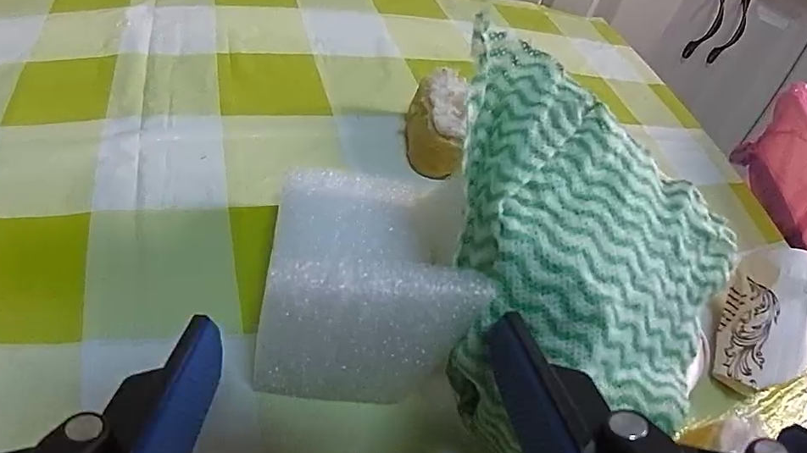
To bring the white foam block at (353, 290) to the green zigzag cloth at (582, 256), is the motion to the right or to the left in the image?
Right
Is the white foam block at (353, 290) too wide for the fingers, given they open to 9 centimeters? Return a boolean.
False
